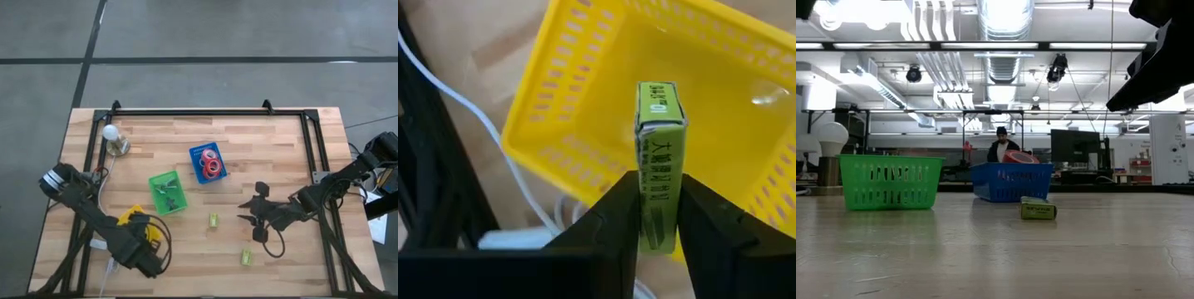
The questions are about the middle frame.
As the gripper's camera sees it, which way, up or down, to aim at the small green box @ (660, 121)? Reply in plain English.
In this camera frame, the fingers aim at the small green box @ (660, 121) once they move up.

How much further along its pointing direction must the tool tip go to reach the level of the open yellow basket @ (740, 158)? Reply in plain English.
Projected onto the approach axis, the distance from the fingertips to the open yellow basket @ (740, 158) comes to 7.2 cm.

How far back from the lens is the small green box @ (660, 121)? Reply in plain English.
The small green box @ (660, 121) appears at a camera distance of 7.7 cm.

